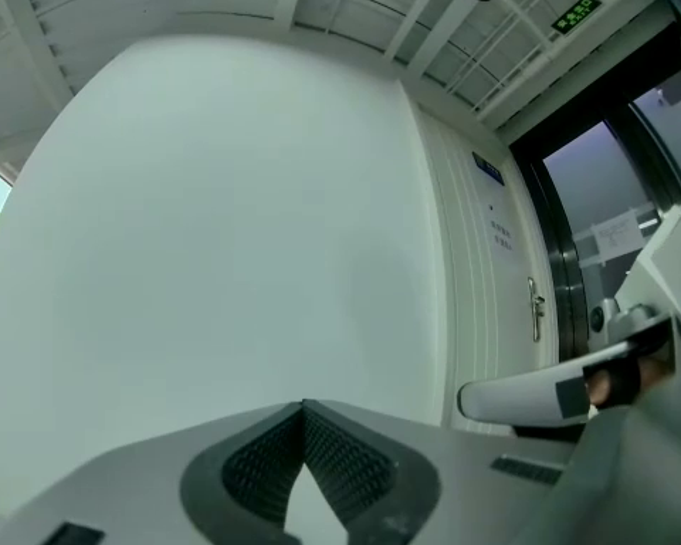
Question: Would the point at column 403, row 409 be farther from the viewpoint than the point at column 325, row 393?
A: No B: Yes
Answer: B

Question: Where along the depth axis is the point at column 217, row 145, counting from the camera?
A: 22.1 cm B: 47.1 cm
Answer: B

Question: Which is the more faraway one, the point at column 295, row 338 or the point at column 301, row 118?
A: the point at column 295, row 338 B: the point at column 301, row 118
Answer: B

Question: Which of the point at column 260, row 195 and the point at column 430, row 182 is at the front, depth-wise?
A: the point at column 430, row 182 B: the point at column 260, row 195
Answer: B

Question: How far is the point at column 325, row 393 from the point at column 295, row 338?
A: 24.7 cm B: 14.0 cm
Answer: B

